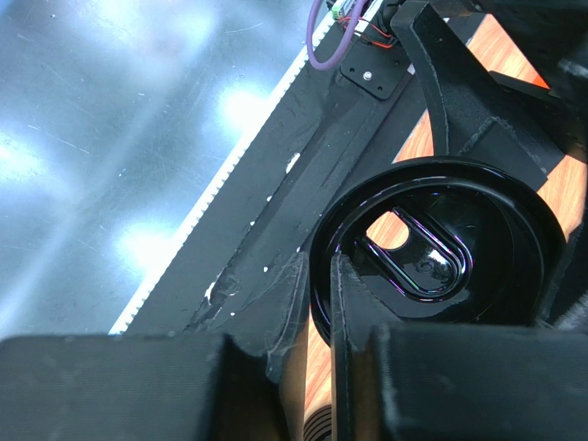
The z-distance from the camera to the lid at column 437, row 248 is 14 centimeters.
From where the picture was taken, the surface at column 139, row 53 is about 48 centimeters away.
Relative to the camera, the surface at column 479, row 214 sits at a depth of 14 centimeters.
